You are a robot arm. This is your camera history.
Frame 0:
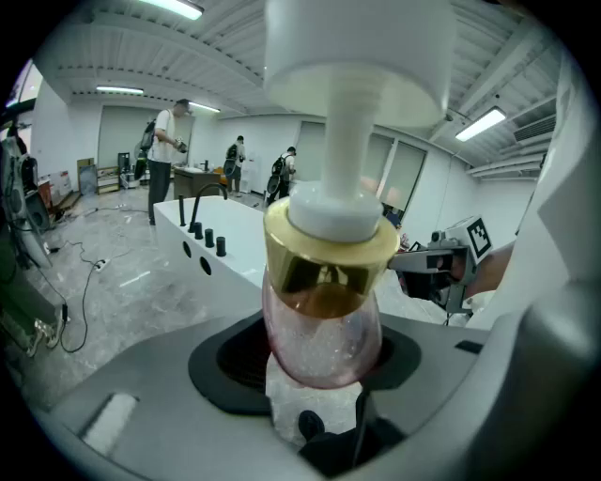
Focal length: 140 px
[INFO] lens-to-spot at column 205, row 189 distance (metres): 0.67
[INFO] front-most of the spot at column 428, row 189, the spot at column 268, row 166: spot at column 428, row 189
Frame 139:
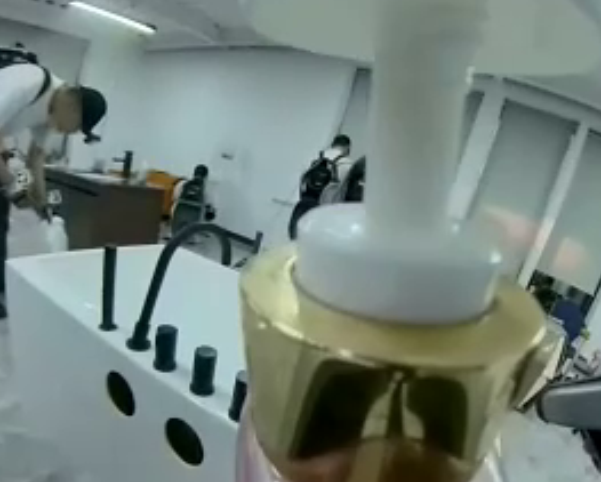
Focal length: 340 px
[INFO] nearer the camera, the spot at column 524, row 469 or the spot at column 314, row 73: spot at column 524, row 469
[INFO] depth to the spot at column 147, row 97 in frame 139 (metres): 5.82
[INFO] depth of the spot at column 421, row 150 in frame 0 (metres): 2.49
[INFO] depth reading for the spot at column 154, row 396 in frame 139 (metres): 0.61
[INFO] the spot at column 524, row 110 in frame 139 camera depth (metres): 3.37
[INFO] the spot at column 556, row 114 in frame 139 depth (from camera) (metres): 3.15
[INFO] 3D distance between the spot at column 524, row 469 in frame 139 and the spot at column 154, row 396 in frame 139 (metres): 1.95
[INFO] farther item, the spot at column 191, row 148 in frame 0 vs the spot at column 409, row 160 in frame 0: spot at column 191, row 148 in frame 0
